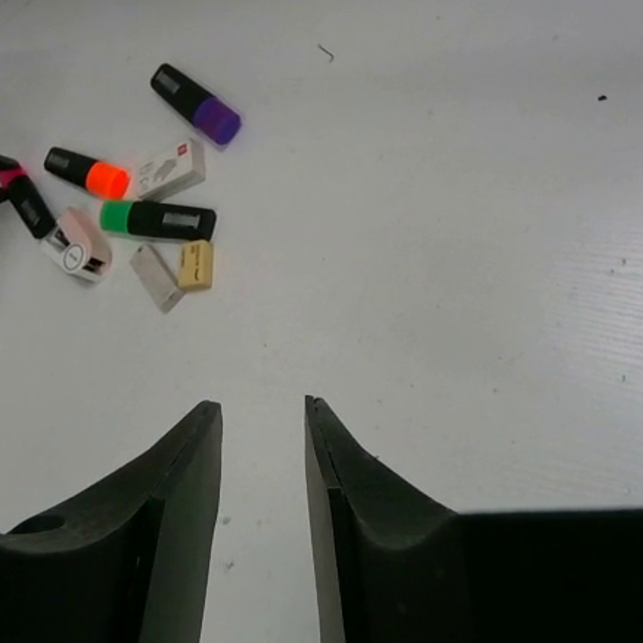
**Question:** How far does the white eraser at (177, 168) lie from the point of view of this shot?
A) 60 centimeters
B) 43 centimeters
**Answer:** B

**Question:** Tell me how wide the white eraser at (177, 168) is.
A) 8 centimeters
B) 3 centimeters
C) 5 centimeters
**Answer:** B

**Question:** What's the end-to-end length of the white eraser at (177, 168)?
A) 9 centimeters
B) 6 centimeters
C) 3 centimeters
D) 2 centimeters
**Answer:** B

